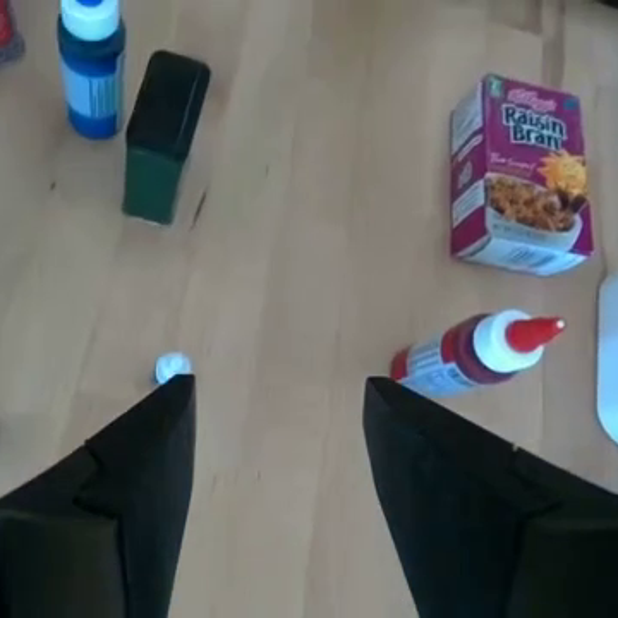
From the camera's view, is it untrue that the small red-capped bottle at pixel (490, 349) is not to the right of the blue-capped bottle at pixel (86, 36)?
yes

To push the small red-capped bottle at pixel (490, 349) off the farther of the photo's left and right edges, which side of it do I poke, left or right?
right

